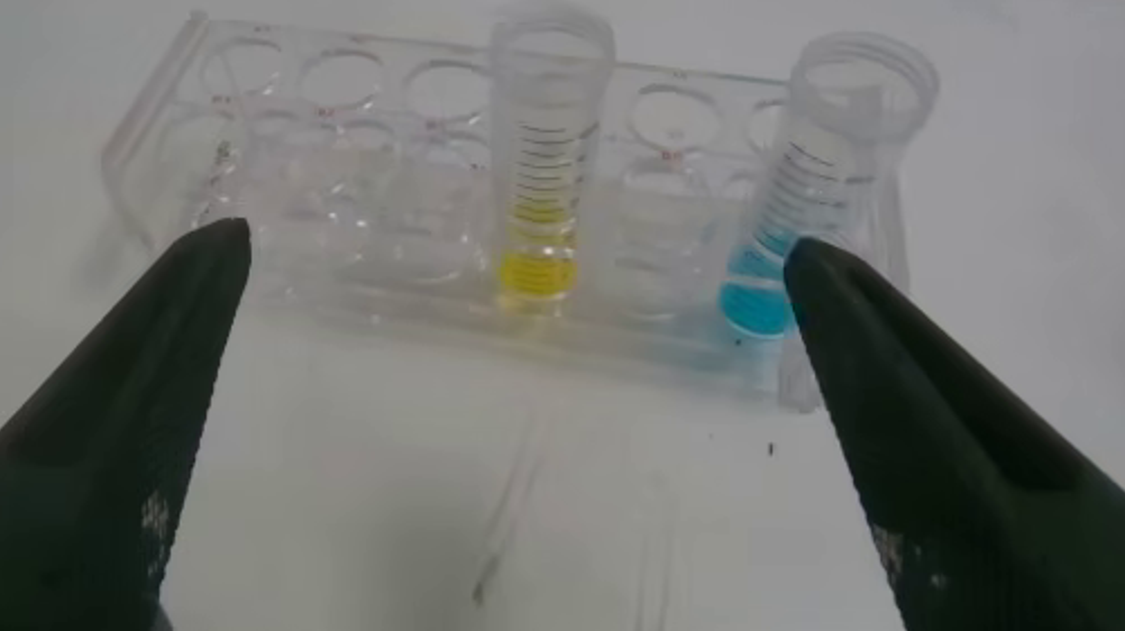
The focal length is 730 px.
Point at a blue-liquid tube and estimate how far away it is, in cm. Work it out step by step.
Pixel: (811, 149)
Edges: (771, 157), (866, 212)
Apparent size = √((866 − 771)² + (212 − 157)²) = 110 px
Physical size ≈ 2.7 cm
Distance = focal length × physical size / apparent size = 730 × 2.7 / 110 = 17.9 cm
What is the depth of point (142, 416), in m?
0.082
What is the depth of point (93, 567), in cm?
7.1
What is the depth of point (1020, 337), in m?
0.266
